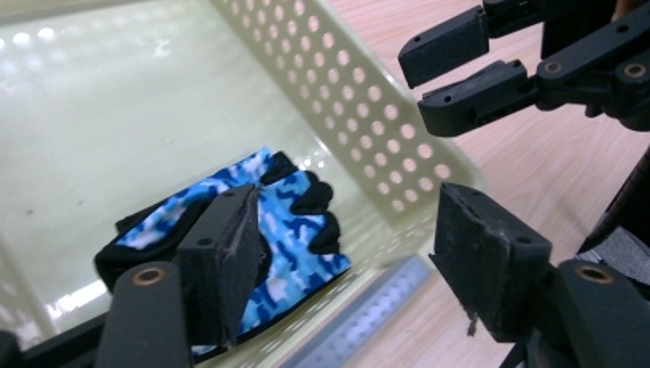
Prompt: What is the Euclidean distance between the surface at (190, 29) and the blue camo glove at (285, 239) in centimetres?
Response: 19.0

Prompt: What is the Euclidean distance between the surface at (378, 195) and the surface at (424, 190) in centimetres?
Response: 4.0

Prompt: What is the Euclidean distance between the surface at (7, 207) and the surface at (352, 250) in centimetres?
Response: 19.3

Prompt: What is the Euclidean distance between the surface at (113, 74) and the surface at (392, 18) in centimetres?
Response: 27.9

